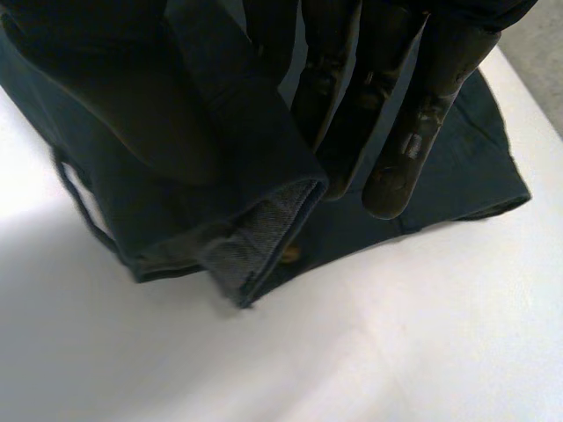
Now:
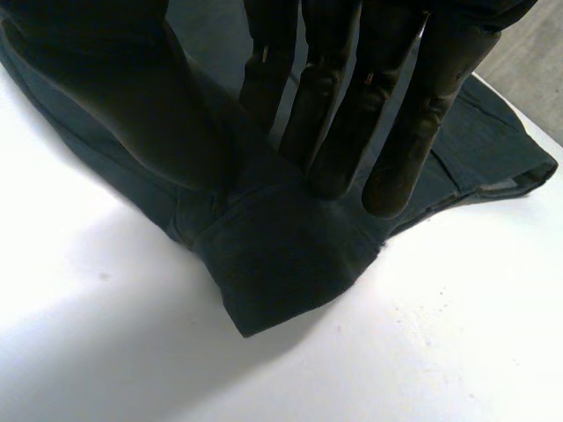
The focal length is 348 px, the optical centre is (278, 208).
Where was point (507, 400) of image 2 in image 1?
[333, 365]
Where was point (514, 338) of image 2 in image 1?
[368, 306]
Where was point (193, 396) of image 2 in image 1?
out of view
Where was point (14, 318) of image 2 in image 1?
out of view
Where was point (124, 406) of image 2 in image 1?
out of view
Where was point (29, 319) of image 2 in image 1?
out of view
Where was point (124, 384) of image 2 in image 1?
out of view
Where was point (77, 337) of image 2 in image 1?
out of view
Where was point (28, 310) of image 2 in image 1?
out of view
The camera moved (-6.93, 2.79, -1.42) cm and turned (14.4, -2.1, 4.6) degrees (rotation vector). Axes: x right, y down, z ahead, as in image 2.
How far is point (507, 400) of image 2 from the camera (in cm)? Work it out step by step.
In image 1: (333, 365)
Lens distortion: small
With the camera's turn undone = (333, 365) rotated by (-14.4, 2.1, -4.6) degrees = (375, 482)
Disparity in x = 375 − 507 = -132 px
Pixels from centre = 375 − 278 = 97 px
Depth = (focal length × move right − pixels from centre × move ahead) ÷ disparity = (348 × (-6.93) − 97 × (-1.42)) ÷ (-132) = (-2411.64 − (-137.74)) ÷ (-132) = -2273.9 ÷ (-132) = 17.2 cm
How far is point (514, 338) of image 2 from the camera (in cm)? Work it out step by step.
In image 1: (368, 306)
Lens distortion: small
With the camera's turn undone = (368, 306) rotated by (-14.4, 2.1, -4.6) degrees = (405, 402)
Disparity in x = 405 − 514 = -109 px
Pixels from centre = 405 − 278 = 127 px
Depth = (focal length × move right − pixels from centre × move ahead) ÷ disparity = (348 × (-6.93) − 127 × (-1.42)) ÷ (-109) = (-2411.64 − (-180.34)) ÷ (-109) = -2231.3 ÷ (-109) = 20.5 cm
